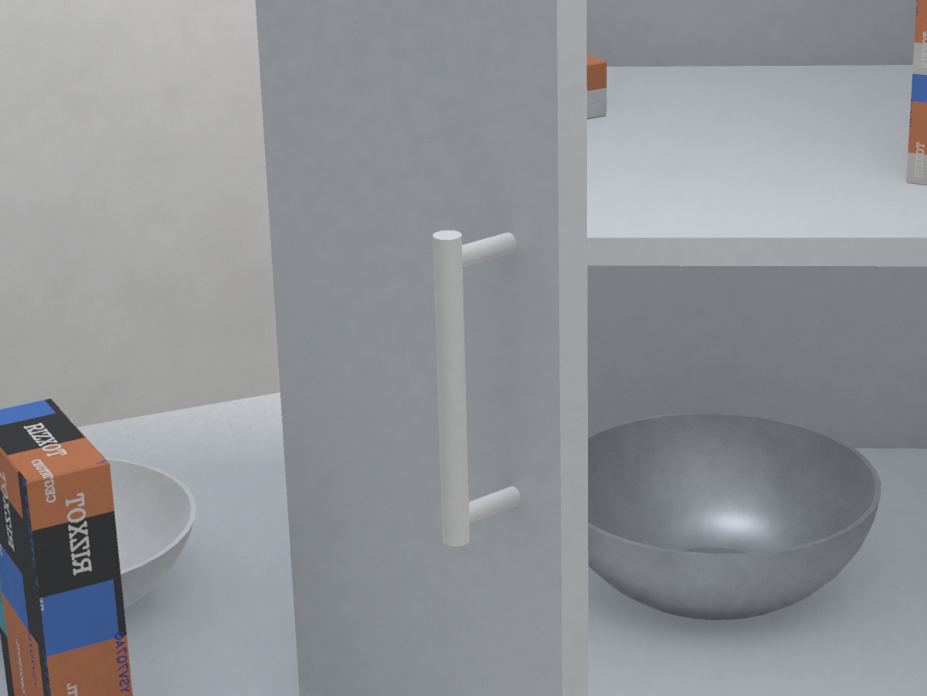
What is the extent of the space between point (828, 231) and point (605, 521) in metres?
0.29

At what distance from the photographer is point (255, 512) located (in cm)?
127.0

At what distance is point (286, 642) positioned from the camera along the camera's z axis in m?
1.12

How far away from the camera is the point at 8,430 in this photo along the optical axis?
99.6 centimetres

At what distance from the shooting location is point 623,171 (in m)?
1.03

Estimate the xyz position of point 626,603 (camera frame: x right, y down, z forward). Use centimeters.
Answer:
(8.9, 13.9, 112.7)

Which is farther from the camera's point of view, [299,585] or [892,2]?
[892,2]

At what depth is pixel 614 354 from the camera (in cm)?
129.0

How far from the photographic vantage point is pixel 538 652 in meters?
0.85

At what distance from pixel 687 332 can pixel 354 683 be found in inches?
15.42

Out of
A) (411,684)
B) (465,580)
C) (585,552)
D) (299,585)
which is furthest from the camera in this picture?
(299,585)

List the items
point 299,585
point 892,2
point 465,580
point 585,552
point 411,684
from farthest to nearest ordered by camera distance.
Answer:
point 892,2 > point 299,585 > point 411,684 > point 465,580 > point 585,552

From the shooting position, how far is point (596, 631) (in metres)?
1.10

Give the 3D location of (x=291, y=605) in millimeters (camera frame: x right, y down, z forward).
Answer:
(-96, 144, 1161)

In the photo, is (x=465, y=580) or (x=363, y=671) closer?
(x=465, y=580)

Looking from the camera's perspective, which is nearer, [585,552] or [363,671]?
[585,552]

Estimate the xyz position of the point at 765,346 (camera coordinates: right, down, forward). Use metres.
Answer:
(0.187, -0.001, 1.281)

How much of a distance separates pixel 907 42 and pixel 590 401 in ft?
0.96

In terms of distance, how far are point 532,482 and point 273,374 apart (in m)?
0.90

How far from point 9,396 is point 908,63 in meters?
0.77

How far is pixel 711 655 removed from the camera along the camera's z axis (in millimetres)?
1075

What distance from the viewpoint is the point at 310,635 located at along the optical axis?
3.303ft

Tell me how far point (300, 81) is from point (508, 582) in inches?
9.07
